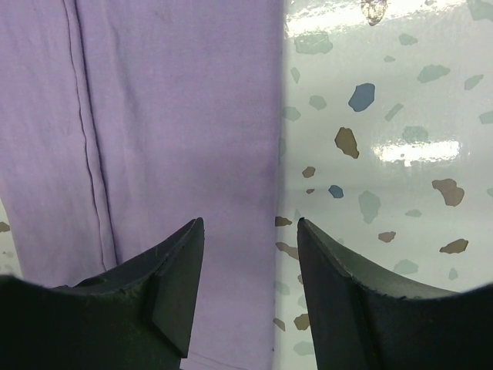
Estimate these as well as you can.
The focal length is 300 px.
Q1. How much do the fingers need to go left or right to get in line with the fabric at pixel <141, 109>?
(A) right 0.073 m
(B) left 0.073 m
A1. B

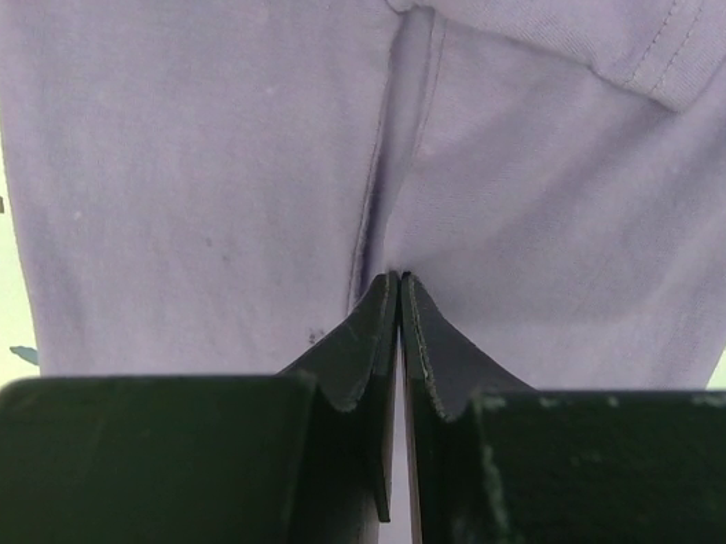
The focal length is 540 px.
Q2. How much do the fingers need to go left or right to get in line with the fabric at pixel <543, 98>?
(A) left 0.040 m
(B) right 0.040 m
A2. B

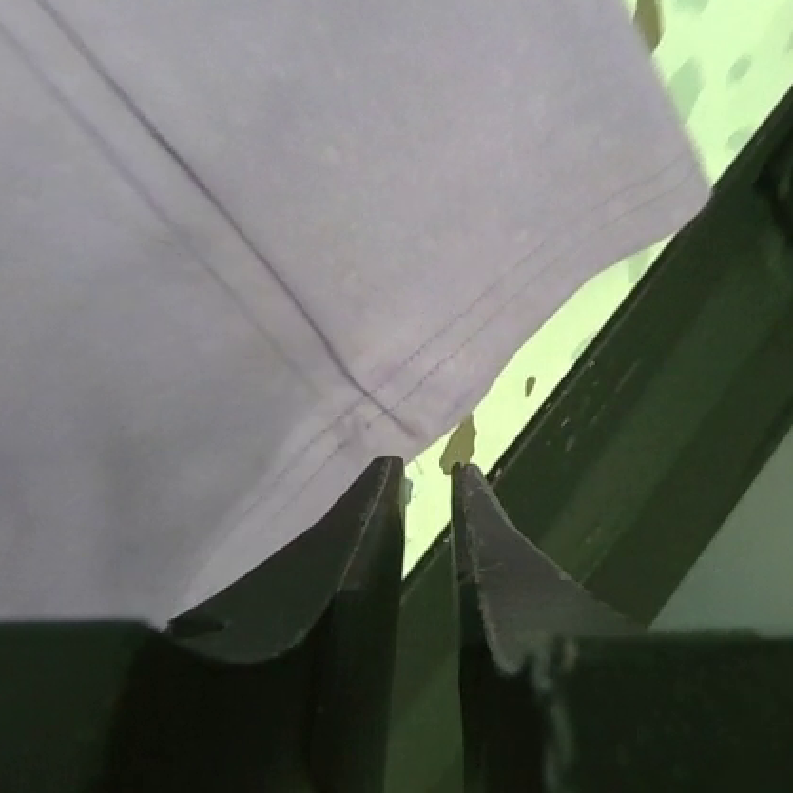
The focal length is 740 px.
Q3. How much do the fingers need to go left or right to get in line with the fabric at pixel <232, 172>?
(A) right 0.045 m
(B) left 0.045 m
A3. B

